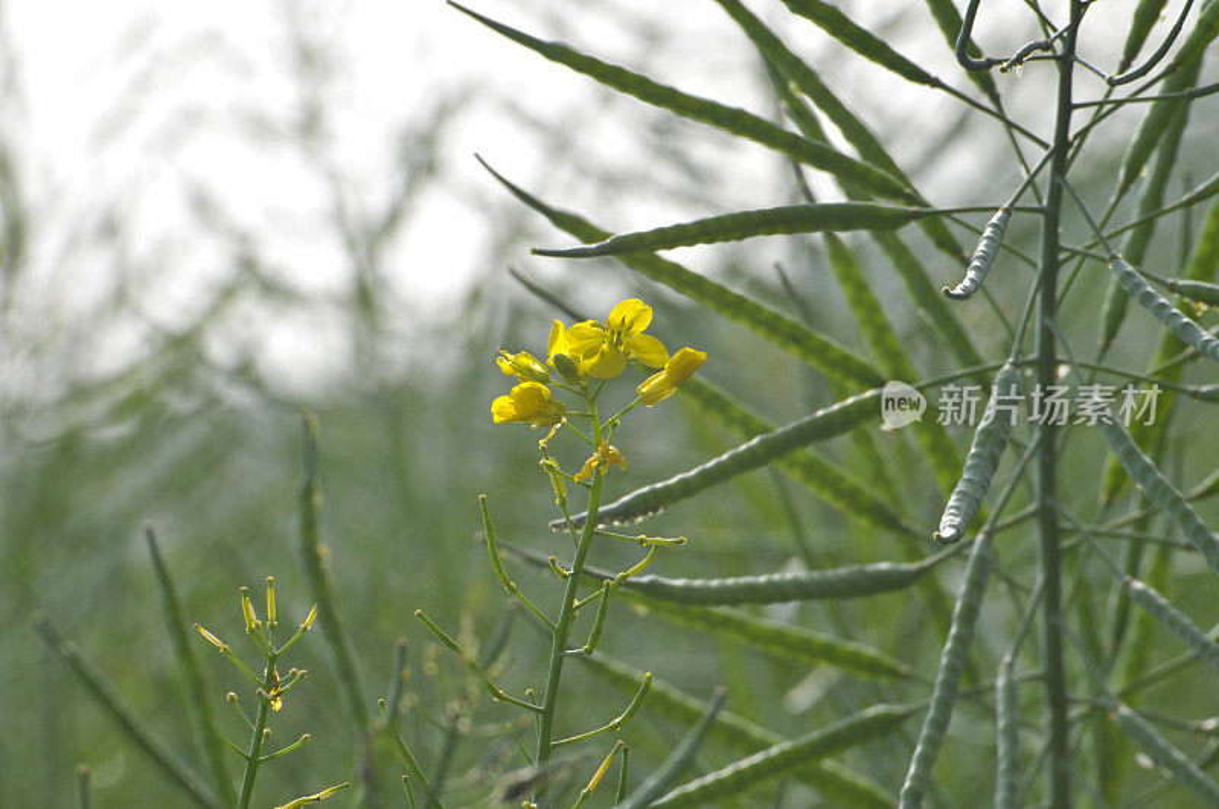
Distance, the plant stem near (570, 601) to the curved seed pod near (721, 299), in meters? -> The distance is about 0.083 m.
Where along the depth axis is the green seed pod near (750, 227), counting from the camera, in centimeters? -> About 26.4 cm.
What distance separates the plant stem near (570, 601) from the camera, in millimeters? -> About 233 mm from the camera.
